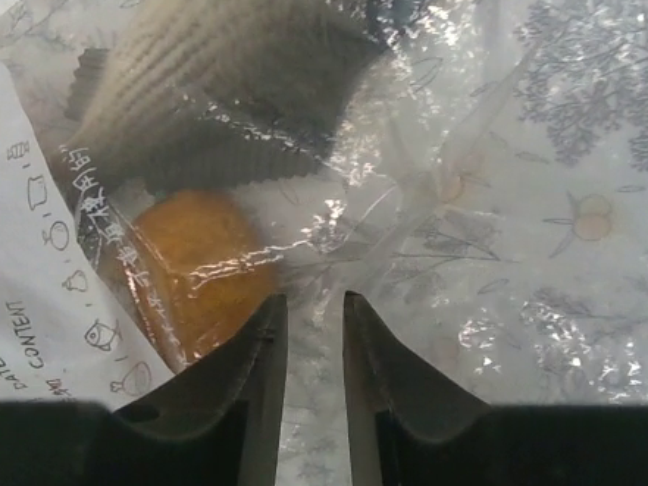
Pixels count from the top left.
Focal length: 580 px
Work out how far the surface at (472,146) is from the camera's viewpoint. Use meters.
Its depth is about 0.185 meters.
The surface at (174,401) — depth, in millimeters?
The surface at (174,401) sits about 80 millimeters away.
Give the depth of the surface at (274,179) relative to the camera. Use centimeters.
I'd estimate 20.2 centimeters.
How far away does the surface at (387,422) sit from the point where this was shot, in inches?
About 2.8 inches.
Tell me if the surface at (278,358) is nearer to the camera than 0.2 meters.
Yep
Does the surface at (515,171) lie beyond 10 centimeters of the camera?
Yep
